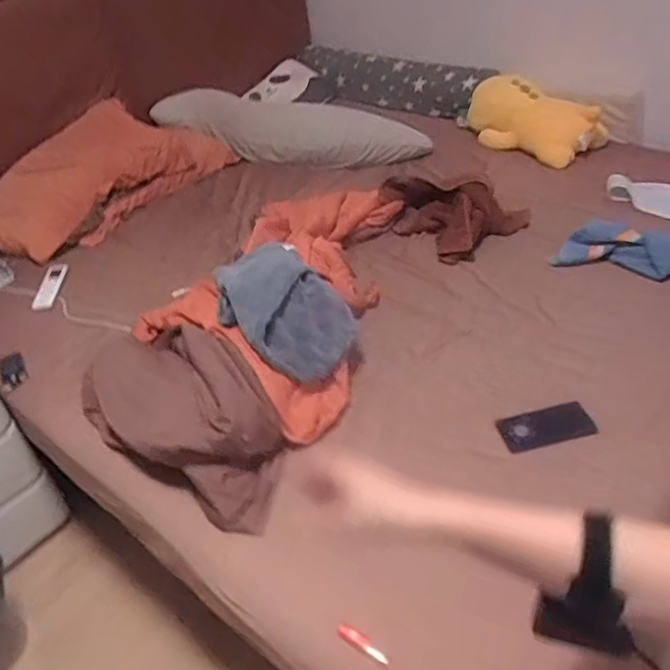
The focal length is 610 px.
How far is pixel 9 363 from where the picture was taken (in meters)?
1.351

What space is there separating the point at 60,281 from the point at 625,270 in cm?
140.4

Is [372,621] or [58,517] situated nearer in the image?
[372,621]

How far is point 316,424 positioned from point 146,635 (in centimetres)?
99.4

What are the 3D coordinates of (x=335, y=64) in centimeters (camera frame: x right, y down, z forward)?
(0.2, -109.4, 248.0)

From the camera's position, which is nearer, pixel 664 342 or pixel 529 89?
pixel 664 342

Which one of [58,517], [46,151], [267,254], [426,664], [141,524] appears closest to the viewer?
[426,664]

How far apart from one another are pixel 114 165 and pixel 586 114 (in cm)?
141.4

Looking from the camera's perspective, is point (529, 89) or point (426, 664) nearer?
point (426, 664)

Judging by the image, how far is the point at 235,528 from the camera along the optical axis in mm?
1004

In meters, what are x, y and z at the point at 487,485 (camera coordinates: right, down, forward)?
(0.265, 0.262, 1.067)

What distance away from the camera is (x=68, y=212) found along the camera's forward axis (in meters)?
1.804

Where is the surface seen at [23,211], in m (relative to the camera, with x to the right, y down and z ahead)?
(-0.911, -0.361, 1.794)

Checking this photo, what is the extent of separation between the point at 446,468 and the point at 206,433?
41.8cm

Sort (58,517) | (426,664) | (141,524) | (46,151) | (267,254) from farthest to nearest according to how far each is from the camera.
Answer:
(46,151)
(58,517)
(267,254)
(141,524)
(426,664)

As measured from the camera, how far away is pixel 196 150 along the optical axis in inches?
81.06

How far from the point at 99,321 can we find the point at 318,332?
0.604 m

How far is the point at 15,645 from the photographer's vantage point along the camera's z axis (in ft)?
4.421

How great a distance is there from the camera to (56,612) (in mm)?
1498

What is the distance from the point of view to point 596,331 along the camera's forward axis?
1.305 meters

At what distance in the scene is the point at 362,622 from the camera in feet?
2.819

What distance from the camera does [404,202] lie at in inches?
65.02

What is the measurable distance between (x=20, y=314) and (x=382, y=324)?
35.22 inches
